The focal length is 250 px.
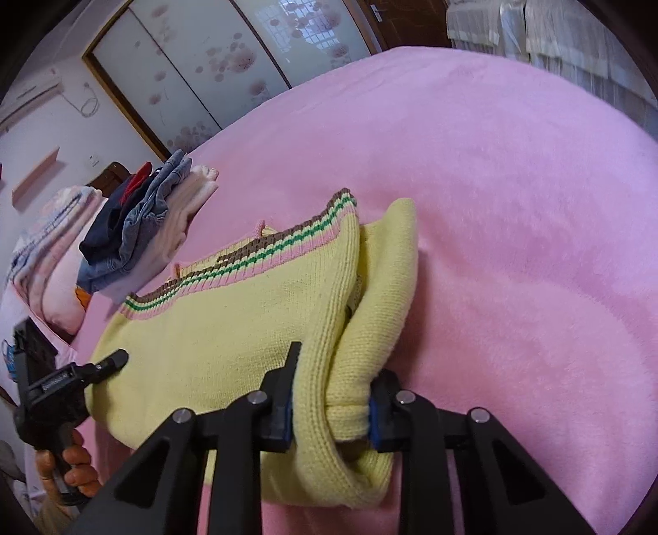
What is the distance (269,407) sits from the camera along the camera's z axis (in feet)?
0.25

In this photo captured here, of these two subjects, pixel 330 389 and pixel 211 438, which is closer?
pixel 211 438

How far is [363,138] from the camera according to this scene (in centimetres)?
26.8

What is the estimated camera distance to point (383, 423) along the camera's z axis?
0.228 ft

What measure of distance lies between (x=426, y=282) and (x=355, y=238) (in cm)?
4.6

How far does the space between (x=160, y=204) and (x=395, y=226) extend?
380 mm

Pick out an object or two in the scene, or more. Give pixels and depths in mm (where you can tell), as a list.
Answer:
- wardrobe (230, 74)
- sweater (230, 321): 163 mm

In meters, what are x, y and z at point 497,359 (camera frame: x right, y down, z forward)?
(0.076, 0.034, 0.092)

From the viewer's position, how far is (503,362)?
0.294ft

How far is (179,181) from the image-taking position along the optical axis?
0.37 metres

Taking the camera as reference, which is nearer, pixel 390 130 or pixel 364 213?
pixel 364 213

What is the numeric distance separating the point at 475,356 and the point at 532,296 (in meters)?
0.04

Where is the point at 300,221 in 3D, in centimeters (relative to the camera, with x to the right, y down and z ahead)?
(-2.6, -5.4, 21.5)

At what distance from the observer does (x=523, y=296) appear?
0.330 ft

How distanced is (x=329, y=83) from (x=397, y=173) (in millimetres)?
778

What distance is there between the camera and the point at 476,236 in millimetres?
132

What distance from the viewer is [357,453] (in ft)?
0.27

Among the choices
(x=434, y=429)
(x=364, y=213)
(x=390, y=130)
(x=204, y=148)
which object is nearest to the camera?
(x=434, y=429)
